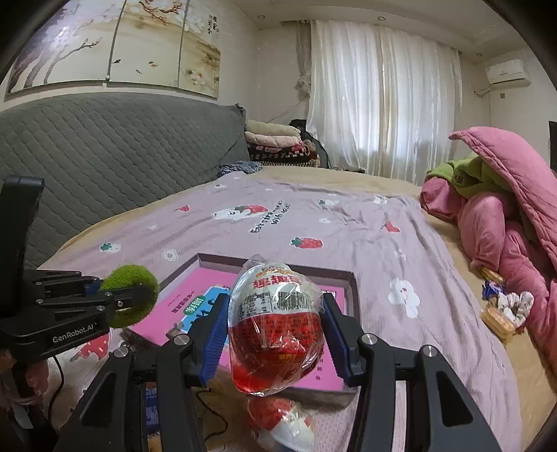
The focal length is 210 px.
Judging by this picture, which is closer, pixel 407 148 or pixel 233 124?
pixel 233 124

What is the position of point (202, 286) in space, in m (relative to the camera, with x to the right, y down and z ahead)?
(-0.132, 0.078, 0.361)

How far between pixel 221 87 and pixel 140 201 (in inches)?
60.89

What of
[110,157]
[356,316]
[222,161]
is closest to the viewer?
[356,316]

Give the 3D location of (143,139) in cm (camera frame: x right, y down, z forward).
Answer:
(-62.4, -48.5, 77.4)

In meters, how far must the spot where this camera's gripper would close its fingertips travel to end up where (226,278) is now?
0.275

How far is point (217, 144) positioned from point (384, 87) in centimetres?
223.9

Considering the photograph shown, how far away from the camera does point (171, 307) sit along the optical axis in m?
0.302

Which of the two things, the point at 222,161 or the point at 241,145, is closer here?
the point at 222,161

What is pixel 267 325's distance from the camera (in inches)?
3.60

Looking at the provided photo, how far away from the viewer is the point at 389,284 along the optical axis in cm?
35.5

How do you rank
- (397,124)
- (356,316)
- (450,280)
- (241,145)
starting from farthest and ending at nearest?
1. (397,124)
2. (241,145)
3. (450,280)
4. (356,316)

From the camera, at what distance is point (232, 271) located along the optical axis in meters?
0.401

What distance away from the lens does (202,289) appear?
353 mm

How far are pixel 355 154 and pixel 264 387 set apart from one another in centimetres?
282.4

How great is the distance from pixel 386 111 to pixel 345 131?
633 millimetres

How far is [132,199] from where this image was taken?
0.761 meters

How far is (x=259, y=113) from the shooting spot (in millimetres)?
2509

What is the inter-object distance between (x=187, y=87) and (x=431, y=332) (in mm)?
1859

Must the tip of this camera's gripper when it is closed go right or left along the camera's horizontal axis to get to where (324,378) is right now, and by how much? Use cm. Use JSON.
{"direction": "right", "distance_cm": 5.1}

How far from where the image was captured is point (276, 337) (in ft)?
0.291

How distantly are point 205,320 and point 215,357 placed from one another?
0.017 m

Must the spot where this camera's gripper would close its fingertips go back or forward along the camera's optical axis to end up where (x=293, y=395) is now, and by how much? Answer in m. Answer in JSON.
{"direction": "forward", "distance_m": 0.041}

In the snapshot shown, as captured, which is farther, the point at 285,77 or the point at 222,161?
the point at 285,77

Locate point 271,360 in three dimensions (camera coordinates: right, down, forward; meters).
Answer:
(-0.002, 0.053, 0.086)

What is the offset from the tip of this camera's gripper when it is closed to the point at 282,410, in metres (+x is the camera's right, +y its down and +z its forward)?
(0.003, 0.098, 0.004)

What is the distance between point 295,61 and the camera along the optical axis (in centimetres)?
208.4
